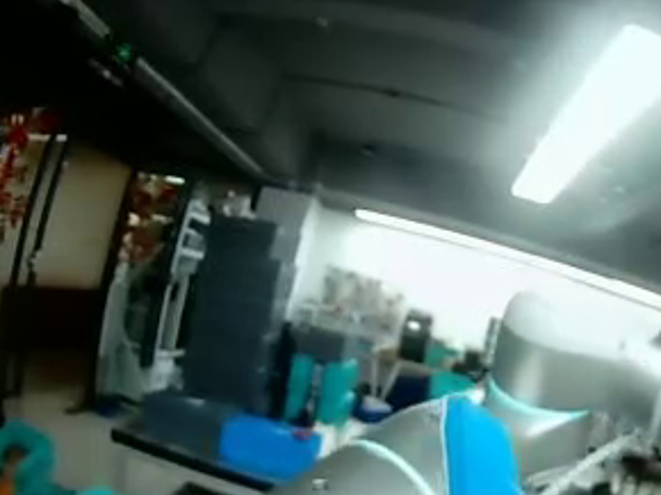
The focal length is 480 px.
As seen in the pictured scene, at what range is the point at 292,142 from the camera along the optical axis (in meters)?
4.662

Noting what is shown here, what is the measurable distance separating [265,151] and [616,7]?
10.362 ft

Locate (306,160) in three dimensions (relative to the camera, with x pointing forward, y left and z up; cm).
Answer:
(505.4, 28.5, 91.0)

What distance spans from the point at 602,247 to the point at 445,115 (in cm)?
238.8

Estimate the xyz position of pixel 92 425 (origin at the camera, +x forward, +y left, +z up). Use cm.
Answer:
(336.7, 200.6, -120.3)

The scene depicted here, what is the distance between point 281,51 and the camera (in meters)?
3.473

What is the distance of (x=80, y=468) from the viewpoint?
2.584 metres

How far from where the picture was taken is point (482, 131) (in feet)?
11.494

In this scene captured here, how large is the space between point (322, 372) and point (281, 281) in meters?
0.438

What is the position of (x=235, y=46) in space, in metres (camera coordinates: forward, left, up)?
(3.400, 0.802, 1.520)

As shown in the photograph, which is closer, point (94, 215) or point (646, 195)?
point (646, 195)

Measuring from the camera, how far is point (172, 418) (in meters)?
1.540

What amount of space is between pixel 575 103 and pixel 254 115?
264.6 centimetres

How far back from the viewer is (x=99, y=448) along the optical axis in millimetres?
2969

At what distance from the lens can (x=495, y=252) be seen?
4890mm

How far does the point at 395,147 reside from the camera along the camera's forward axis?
175.98 inches

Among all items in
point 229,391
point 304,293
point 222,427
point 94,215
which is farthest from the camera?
point 304,293

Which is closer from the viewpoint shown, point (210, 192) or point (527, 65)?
point (527, 65)

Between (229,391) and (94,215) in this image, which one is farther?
(94,215)

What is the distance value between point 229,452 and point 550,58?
2.383m

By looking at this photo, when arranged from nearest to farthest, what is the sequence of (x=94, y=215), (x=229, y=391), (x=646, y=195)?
(x=229, y=391)
(x=646, y=195)
(x=94, y=215)

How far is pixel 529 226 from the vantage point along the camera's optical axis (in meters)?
4.669

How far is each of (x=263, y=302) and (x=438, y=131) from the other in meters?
2.503
